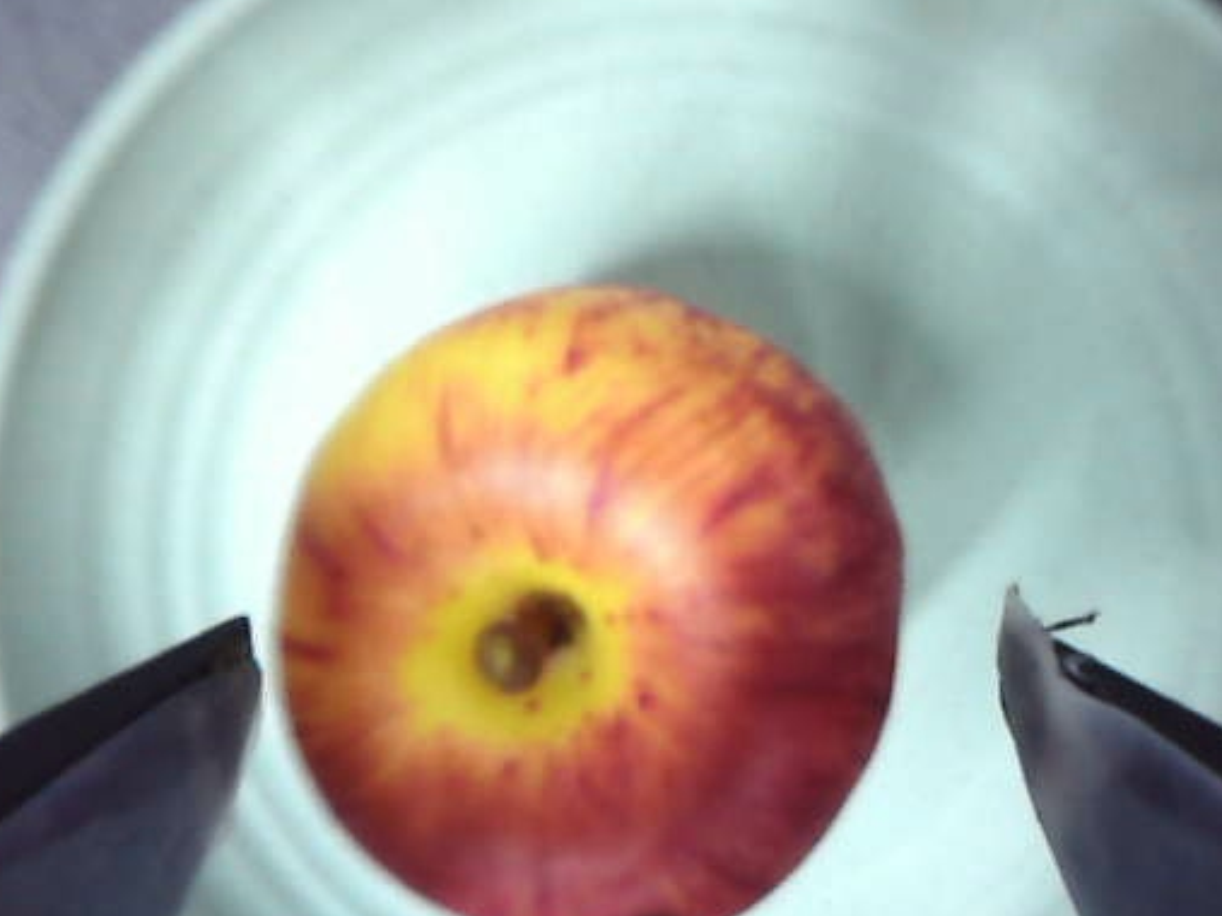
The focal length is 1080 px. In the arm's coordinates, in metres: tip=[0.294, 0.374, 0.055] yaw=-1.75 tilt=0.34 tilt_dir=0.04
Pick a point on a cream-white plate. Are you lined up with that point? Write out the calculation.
Cream-white plate: at (895, 114)
Going straight down, the gripper lands at: (637, 647)
Gap right in the image ≈ 0.034 m
Gap up in the image ≈ 0.073 m
Image right, in the arm's axes = (cos(yaw), sin(yaw)) = (cos(-1.75), sin(-1.75)) = (-0.178, -0.984)
Image up, in the arm's axes = (-sin(yaw), cos(yaw)) = (0.984, -0.178)
Move = gap right × image right + gap up × image up = 0.034 × (-0.178, -0.984) + 0.073 × (0.984, -0.178) = (0.066, -0.046) m
Target = tip + move = (0.294, 0.374) + (0.066, -0.046) = (0.360, 0.328) m
Length of the move = √(0.066² + (-0.046)²) = 0.080 m
Lined up (within 0.02 m)? 0.080 ≥ 0.02, so no
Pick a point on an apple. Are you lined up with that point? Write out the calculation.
Apple: at (596, 584)
Going straight down, the gripper lands at: (637, 647)
Gap right in the image ≈ -0.002 m
Gap up in the image ≈ 0.013 m
Image right, in the arm's axes = (cos(yaw), sin(yaw)) = (cos(-1.75), sin(-1.75)) = (-0.178, -0.984)
Image up, in the arm's axes = (-sin(yaw), cos(yaw)) = (0.984, -0.178)
Move = gap right × image right + gap up × image up = -0.002 × (-0.178, -0.984) + 0.013 × (0.984, -0.178) = (0.013, 0.000) m
Target = tip + move = (0.294, 0.374) + (0.013, 0.000) = (0.307, 0.374) m
Length of the move = √(0.013² + 0.000²) = 0.013 m
Lined up (within 0.02 m)? 0.013 < 0.02, so yes
